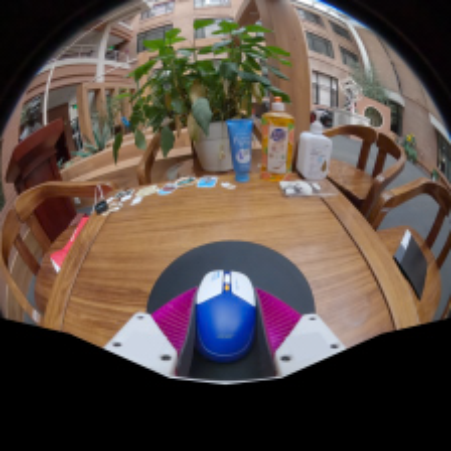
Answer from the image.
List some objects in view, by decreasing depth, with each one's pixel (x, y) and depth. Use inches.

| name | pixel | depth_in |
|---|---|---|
| wooden chair | [145, 176] | 28.3 |
| wooden chair | [363, 190] | 28.0 |
| small sticker | [184, 182] | 18.4 |
| small sticker | [206, 182] | 17.9 |
| small sticker | [149, 190] | 17.7 |
| small sticker | [168, 188] | 17.5 |
| white pump bottle | [313, 162] | 15.9 |
| blue squeeze tube | [240, 129] | 14.4 |
| yellow dish soap bottle | [276, 125] | 13.6 |
| black round mouse pad | [270, 272] | 9.1 |

